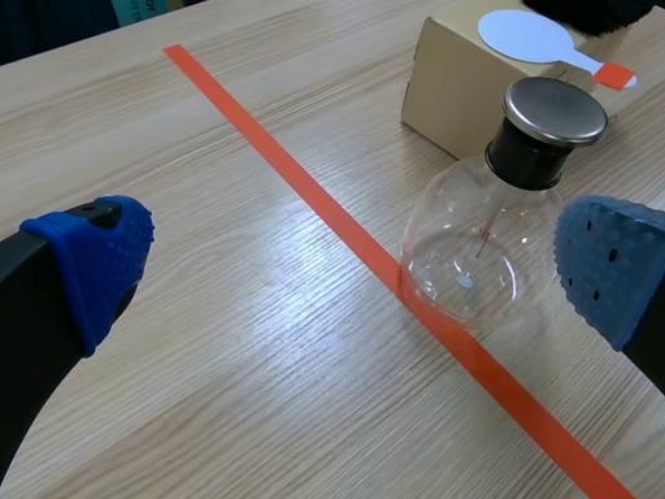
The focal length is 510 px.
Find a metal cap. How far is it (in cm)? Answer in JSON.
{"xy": [546, 108], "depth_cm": 23.9}
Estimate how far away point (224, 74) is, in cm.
48.9
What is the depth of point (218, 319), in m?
0.33
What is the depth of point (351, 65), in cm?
50.6
